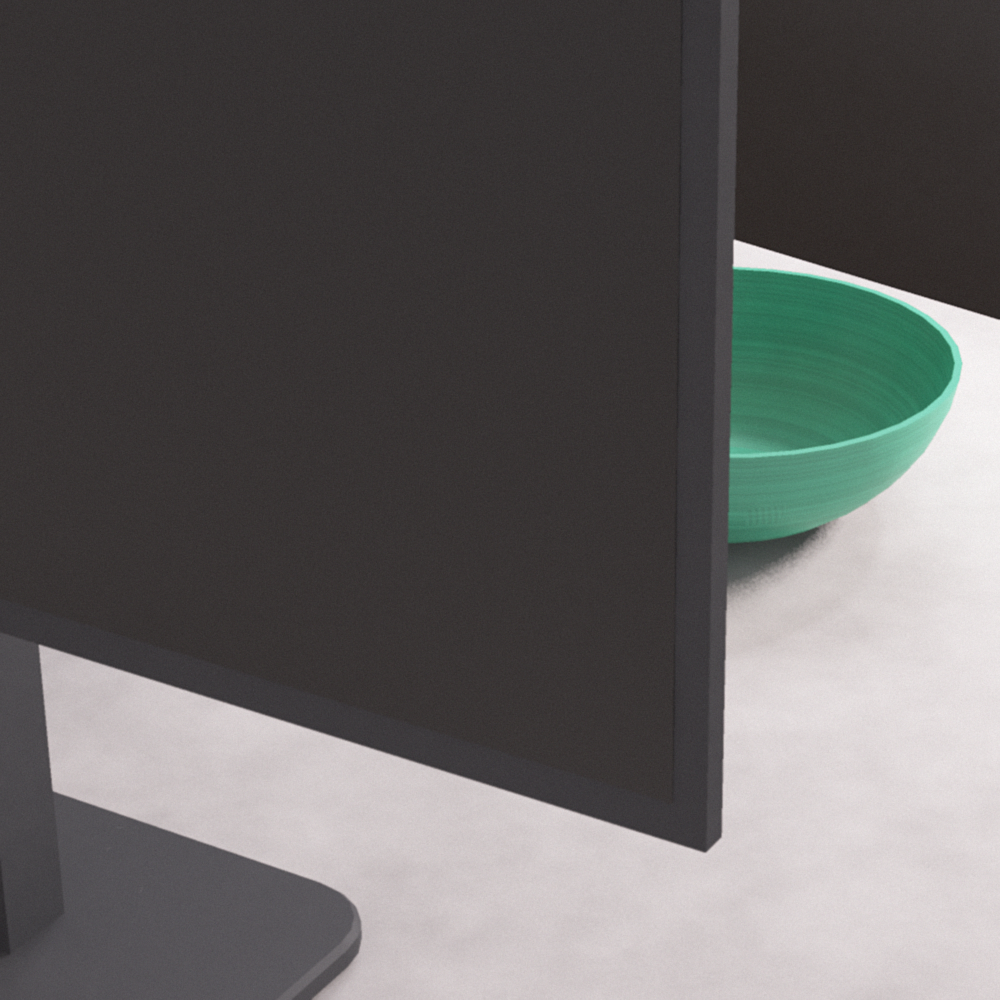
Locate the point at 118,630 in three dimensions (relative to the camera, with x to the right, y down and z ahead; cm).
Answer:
(-10.0, 3.4, 78.8)

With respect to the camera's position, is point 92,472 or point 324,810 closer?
point 92,472

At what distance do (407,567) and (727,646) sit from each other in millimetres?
354

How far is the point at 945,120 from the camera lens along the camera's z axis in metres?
1.571

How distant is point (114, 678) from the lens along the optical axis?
1048mm

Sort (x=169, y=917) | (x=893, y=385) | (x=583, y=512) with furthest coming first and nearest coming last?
(x=893, y=385) > (x=169, y=917) > (x=583, y=512)

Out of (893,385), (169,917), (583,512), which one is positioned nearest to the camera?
(583,512)

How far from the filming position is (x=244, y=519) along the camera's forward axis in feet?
2.454

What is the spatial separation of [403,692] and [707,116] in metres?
0.182

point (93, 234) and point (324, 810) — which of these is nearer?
point (93, 234)

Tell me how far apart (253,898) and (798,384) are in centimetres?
40.0

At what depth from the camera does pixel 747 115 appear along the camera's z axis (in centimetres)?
166.3

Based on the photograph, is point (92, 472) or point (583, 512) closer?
point (583, 512)

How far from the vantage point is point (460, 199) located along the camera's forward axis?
674 millimetres

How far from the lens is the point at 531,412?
686 mm

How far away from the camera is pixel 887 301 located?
1.192m

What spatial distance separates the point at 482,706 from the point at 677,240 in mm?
141

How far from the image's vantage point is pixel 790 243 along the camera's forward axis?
1.673 metres

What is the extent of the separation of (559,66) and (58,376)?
0.599ft

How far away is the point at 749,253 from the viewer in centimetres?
139.9

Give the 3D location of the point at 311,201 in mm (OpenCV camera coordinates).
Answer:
(-44, -69, 697)

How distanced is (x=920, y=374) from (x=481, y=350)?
1.680 feet

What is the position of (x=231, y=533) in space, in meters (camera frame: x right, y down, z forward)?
(-0.067, 0.008, 0.752)
